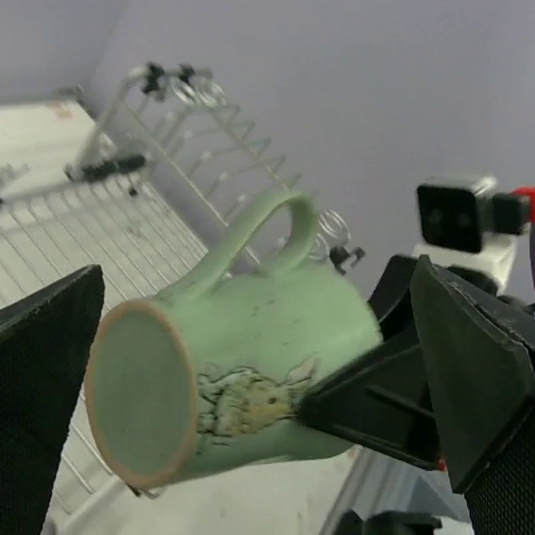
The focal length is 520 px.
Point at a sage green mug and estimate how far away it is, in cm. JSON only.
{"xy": [202, 368], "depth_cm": 19.2}
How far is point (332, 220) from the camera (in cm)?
57.8
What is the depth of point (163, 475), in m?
0.19
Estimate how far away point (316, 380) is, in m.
0.22
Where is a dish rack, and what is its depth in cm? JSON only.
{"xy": [142, 200], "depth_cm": 79.6}
